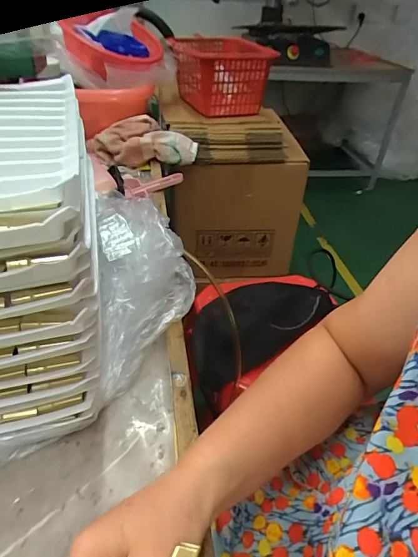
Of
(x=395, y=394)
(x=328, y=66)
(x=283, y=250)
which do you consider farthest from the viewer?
(x=328, y=66)

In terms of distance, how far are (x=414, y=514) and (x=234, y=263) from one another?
2.761ft

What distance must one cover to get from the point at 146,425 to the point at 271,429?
0.132 m

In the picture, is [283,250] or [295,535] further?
[283,250]

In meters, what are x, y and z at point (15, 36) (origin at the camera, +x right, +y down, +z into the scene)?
(-0.220, -0.275, 0.452)

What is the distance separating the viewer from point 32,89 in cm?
44.3

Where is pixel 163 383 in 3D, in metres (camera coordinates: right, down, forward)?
(-0.047, 0.109, 0.412)

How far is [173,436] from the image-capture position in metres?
0.369

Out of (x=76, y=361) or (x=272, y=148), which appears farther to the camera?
(x=272, y=148)

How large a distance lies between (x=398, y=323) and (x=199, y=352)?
36.7cm

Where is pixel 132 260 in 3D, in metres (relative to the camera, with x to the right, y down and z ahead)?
(-0.085, -0.020, 0.440)

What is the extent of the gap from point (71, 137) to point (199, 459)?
267 mm

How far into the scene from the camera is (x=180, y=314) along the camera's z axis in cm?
44.3

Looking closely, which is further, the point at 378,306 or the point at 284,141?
the point at 284,141

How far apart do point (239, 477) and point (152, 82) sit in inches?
32.85

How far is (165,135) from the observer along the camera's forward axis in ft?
2.635

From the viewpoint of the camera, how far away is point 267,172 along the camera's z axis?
883 millimetres

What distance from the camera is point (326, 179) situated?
2.096 meters

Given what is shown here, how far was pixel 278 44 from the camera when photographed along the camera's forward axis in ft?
5.581

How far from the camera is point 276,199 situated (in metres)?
0.941

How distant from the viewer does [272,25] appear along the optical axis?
1.723 metres

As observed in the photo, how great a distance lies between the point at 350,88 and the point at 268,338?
7.286 ft

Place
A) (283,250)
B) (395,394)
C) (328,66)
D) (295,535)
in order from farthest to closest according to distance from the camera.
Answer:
(328,66) → (283,250) → (295,535) → (395,394)
